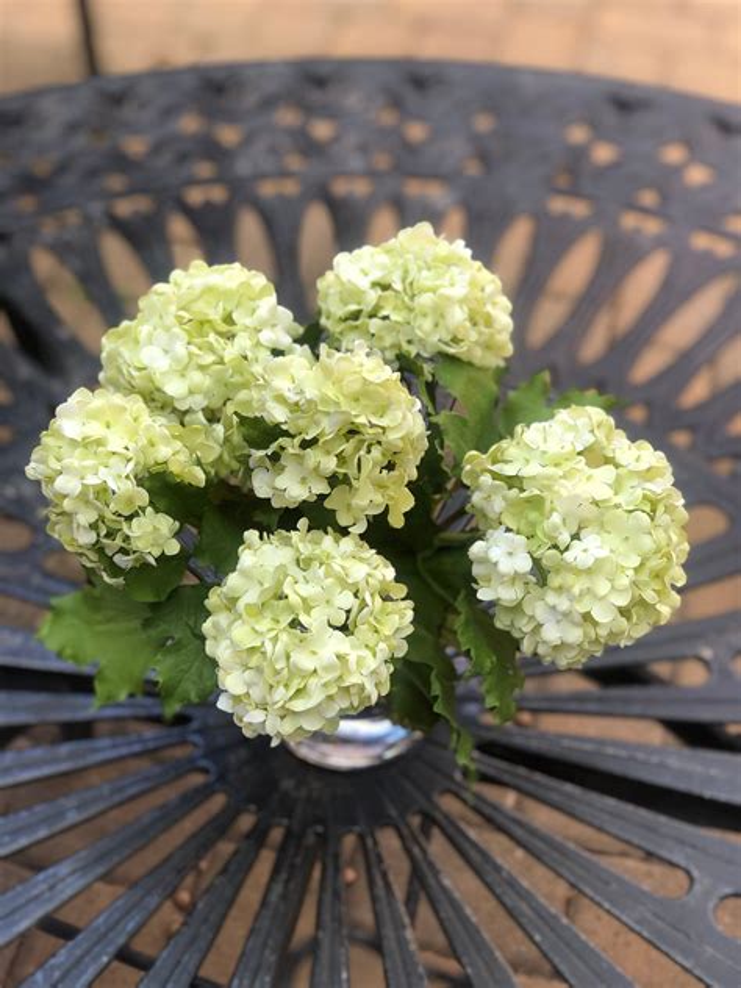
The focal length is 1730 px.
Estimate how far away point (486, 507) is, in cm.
61.6
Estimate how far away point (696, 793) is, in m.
0.749
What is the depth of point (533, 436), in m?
0.612
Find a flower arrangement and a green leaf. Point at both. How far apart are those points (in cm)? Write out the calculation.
Flower arrangement: at (346, 501), depth ≈ 60.0 cm
Green leaf: at (430, 654), depth ≈ 66.3 cm
Gap in the image plane ≈ 6.7 cm
Depth gap = 66.3 - 60.0 = 6.3 cm
Total distance = √(gap in the image plane² + depth gap²) = √(6.7² + 6.3²) = 9.2 cm
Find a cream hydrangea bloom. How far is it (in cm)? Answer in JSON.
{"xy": [576, 535], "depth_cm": 59.8}
